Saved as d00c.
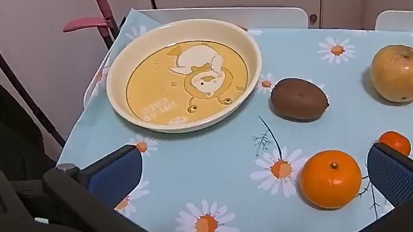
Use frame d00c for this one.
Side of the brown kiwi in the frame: right.
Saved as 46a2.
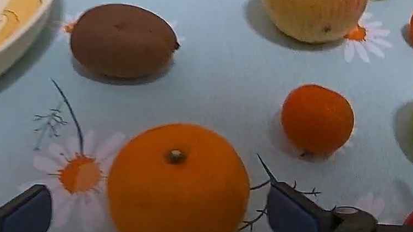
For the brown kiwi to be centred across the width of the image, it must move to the right.
